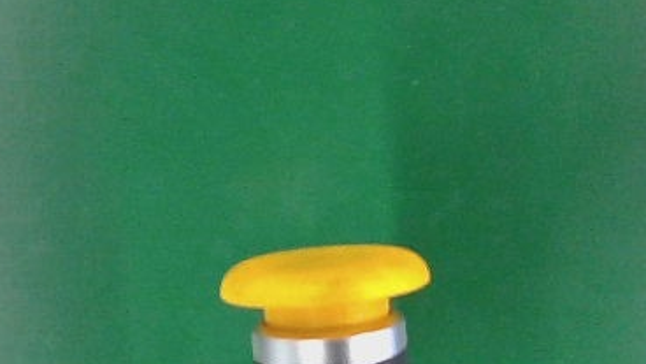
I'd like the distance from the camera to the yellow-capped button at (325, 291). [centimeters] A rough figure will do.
About 15 centimeters.

